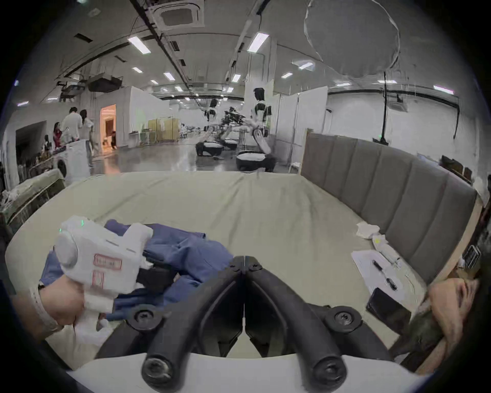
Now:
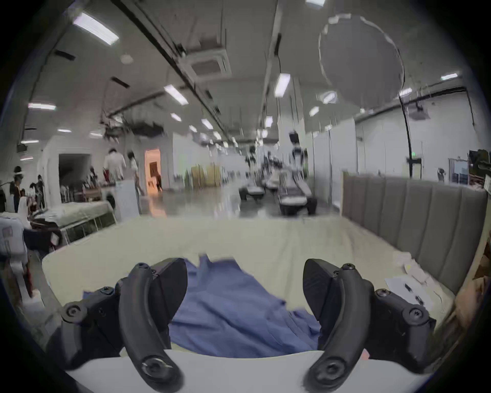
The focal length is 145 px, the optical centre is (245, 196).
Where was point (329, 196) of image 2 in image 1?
[289, 157]
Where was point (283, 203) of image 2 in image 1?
[240, 158]
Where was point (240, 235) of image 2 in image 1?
[183, 188]
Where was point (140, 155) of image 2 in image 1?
[95, 113]
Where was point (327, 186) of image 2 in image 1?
[288, 148]
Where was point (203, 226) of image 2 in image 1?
[146, 180]
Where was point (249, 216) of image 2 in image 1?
[204, 170]
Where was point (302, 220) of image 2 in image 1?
[257, 174]
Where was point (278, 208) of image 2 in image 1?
[234, 163]
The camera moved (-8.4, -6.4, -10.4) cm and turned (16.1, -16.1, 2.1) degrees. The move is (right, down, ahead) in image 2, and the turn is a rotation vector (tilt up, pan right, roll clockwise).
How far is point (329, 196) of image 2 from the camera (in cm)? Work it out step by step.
In image 1: (289, 157)
Lens distortion: too large to triangulate
Depth by eye ≈ 317.8 cm
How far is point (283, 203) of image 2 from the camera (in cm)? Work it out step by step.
In image 1: (240, 158)
Lens distortion: small
With the camera's turn undone = (240, 158) rotated by (-16.1, 16.1, -2.1) degrees = (281, 199)
Disparity in y = 199 − 203 = -4 px, too small to triangulate
Depth by eye ≈ 262.0 cm
